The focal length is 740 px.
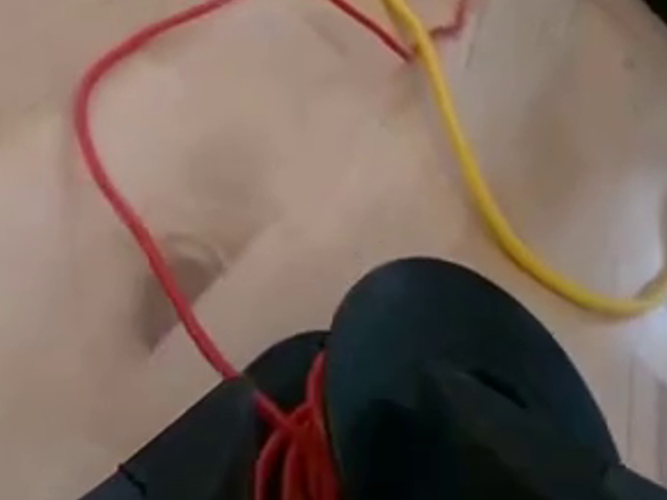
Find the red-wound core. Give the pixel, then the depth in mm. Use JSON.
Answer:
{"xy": [294, 478], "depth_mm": 109}

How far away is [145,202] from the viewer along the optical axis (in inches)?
5.67

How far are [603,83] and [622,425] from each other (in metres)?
0.194

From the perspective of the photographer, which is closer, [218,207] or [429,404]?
[429,404]

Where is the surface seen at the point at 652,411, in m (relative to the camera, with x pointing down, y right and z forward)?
(0.049, 0.095, 0.229)

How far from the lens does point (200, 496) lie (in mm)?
66

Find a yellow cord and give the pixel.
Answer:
(477, 202)

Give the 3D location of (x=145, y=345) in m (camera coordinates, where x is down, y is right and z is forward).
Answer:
(0.017, -0.033, 0.127)

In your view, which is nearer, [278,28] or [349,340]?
[349,340]

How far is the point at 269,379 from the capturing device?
0.137 metres

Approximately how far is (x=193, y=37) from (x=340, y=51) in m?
0.054

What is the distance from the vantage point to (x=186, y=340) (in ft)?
0.437

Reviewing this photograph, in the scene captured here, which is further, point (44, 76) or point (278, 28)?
point (278, 28)

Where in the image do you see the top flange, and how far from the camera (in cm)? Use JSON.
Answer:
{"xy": [454, 326], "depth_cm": 12.3}

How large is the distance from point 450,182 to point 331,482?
0.135m

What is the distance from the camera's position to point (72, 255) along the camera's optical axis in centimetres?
12.7

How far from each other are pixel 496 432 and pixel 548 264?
0.524 feet

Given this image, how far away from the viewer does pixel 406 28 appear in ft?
0.834

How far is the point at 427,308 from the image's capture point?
0.122 metres

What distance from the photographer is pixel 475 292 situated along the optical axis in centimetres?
13.0
